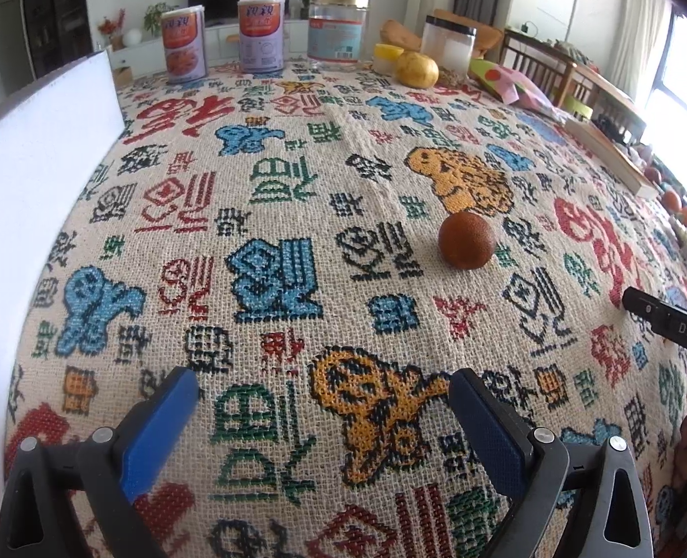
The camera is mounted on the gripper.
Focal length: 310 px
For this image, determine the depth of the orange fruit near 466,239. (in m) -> Estimated at 0.146 metres.
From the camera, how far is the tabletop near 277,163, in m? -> 0.205 metres.
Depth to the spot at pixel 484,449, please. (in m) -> Its depth is about 0.078 metres.
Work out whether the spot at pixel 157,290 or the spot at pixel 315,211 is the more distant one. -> The spot at pixel 315,211.
